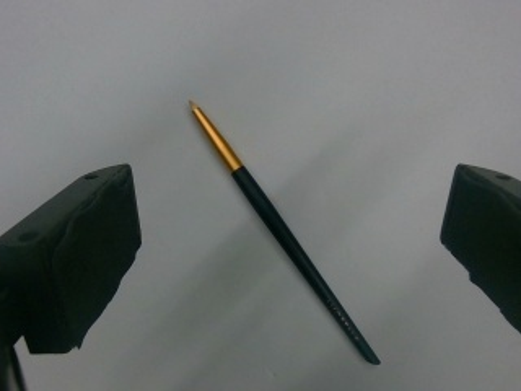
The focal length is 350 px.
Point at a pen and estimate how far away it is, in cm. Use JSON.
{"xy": [253, 193], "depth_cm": 16.4}
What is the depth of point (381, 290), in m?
0.166
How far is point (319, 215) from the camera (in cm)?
16.8
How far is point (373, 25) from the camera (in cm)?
18.2
